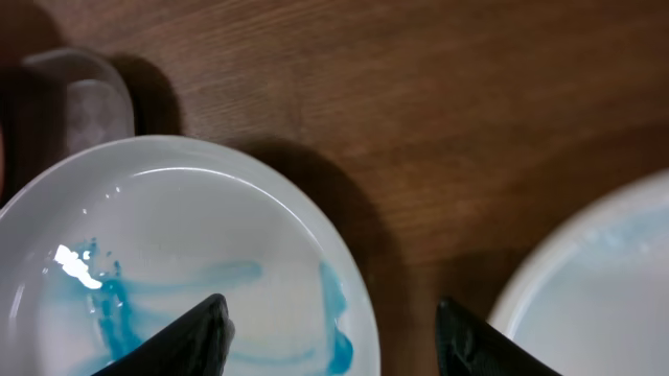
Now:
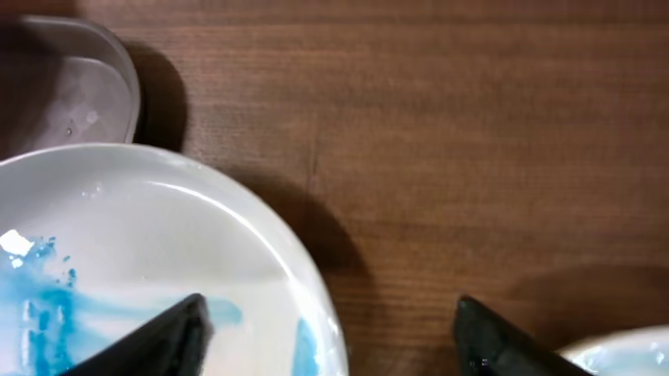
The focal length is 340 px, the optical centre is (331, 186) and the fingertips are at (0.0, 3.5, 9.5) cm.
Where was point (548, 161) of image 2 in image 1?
[523, 47]
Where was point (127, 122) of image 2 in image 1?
[126, 127]
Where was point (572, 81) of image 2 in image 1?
out of view
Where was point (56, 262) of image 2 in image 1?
[102, 258]
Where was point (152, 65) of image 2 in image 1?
[136, 70]
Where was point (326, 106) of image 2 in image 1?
[297, 58]
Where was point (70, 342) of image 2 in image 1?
[132, 321]
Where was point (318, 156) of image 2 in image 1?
[300, 108]
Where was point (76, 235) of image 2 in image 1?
[112, 231]
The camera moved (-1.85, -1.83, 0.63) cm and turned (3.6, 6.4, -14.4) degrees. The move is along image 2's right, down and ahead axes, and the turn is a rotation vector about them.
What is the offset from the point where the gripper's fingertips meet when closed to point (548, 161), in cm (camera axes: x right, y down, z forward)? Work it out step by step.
Match in image 1: (523, 47)
Lens distortion: small
Corrected for the turn = (523, 47) rotated by (-3.6, -6.4, 14.4) degrees = (496, 121)
Shift in x = 496 - 548 = -52 px
Pixels from centre = 496 - 331 = 165 px
Depth = (focal length · move right - pixels from centre · move ahead) / shift = (340 · (-1.85) - 165 · 0.63) / (-52) = (-629 - 103.95) / (-52) = -732.95 / (-52) = 14.1 cm
Right of the camera = (x - centre x) · depth / focal length = (548 - 331) · 14.1 / 340 = 9.0 cm
Down from the camera = (y - centre y) · depth / focal length = (161 - 186) · 14.1 / 340 = -1.0 cm
From the fingertips = (right, down, depth) - fingertips = (9.0, -1.0, 14.1) - (0.0, 3.5, 9.5) = (9.0, -4.5, 4.6) cm
Would closing now pinch that exact spot? no
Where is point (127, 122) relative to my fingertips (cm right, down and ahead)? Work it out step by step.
Match in image 1: (126, 127)
Lens distortion: small
Corrected for the turn = (126, 127) rotated by (-3.6, -6.4, 14.4) degrees = (95, 88)
Shift in y = 88 - 122 = -34 px
Pixels from centre = 88 - 186 = -98 px
Depth = (focal length · move down - pixels from centre · move ahead) / shift = (340 · (-1.83) - (-98) · 0.63) / (-34) = (-622.2 - (-61.74)) / (-34) = -560.46 / (-34) = 16.5 cm
Right of the camera = (x - centre x) · depth / focal length = (127 - 331) · 16.5 / 340 = -9.9 cm
Down from the camera = (y - centre y) · depth / focal length = (122 - 186) · 16.5 / 340 = -3.1 cm
From the fingertips = (right, down, depth) - fingertips = (-9.9, -3.1, 16.5) - (0.0, 3.5, 9.5) = (-9.9, -6.6, 7.0) cm
Would closing now pinch that exact spot? no
